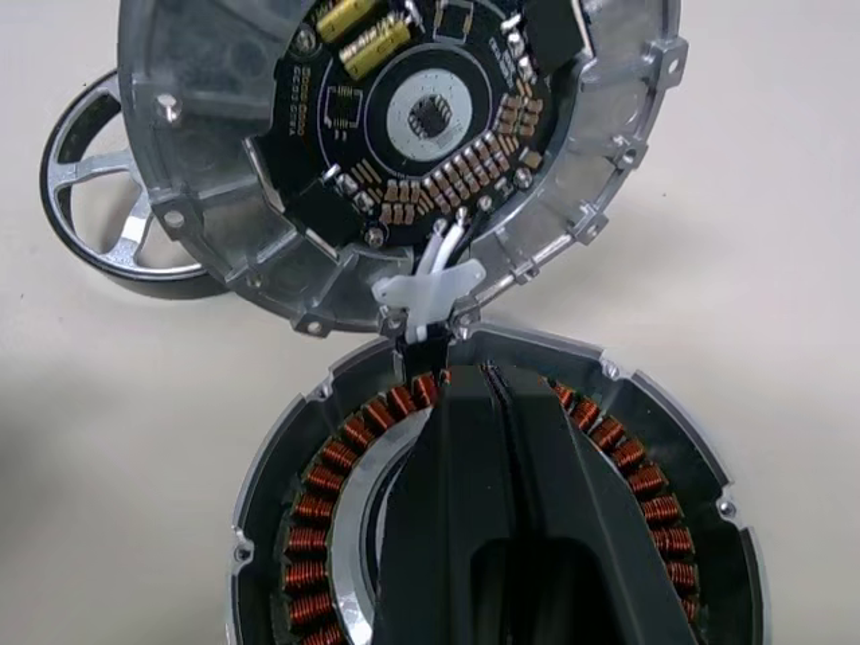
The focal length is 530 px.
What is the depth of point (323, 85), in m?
0.083
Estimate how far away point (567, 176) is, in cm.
10.8
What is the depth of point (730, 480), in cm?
10.1
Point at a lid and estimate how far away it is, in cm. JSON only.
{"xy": [371, 164], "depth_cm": 9.5}
